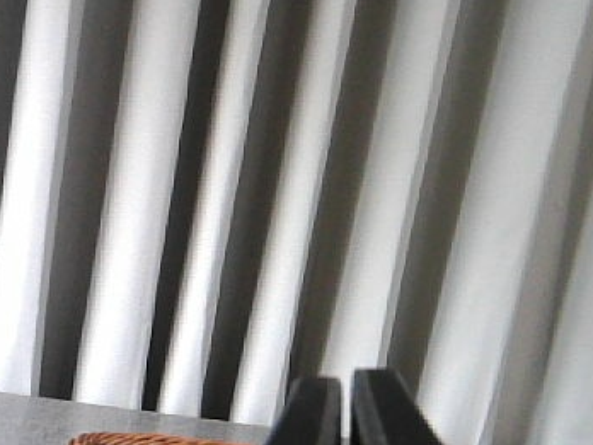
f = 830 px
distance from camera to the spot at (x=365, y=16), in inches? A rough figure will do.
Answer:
Depth: 30 in.
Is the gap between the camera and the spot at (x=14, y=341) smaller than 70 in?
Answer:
Yes.
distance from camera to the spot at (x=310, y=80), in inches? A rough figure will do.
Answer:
Looks like 30 in.
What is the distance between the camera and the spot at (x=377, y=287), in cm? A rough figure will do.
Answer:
The depth is 79 cm.
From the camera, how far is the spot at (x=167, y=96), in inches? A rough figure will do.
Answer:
Maybe 30 in.
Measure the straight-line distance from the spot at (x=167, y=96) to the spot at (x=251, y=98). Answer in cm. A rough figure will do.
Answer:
About 7 cm, straight-line.
